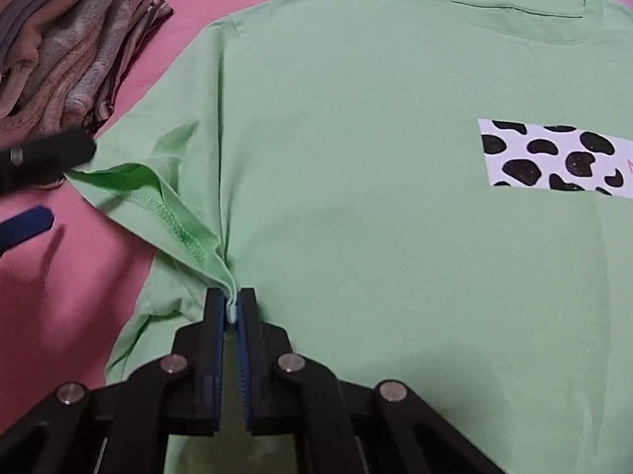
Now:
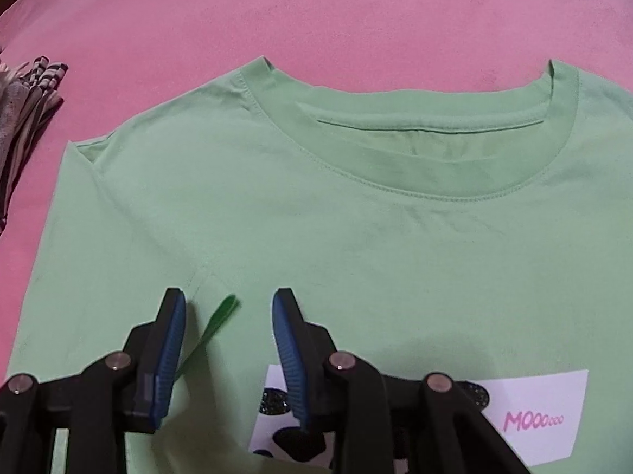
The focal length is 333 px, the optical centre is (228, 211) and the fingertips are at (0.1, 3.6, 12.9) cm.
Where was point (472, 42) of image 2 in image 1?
out of view
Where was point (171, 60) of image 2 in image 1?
out of view
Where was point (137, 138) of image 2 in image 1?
[291, 10]
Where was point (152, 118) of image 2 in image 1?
out of view
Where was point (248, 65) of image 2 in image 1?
out of view
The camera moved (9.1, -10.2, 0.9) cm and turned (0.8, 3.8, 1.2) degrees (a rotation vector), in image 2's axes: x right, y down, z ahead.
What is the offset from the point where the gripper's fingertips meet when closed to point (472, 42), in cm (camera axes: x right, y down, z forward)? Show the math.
In image 1: out of view, so can't triangulate
Estimated depth ~ 14.0 cm
Right of the camera ~ 14.7 cm
Down from the camera ~ -10.2 cm
From the fingertips = (right, down, depth) - fingertips = (14.7, -10.2, 14.0) - (0.1, 3.6, 12.9) = (14.6, -13.8, 1.1) cm
Between the fingers? no
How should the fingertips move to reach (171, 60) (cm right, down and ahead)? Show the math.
In image 1: out of view, so can't triangulate
Estimated depth ~ 25.0 cm
Right of the camera ~ -4.7 cm
Down from the camera ~ -12.4 cm
From the fingertips = (right, down, depth) - fingertips = (-4.7, -12.4, 25.0) - (0.1, 3.6, 12.9) = (-4.8, -16.0, 12.1) cm
Between the fingers? no
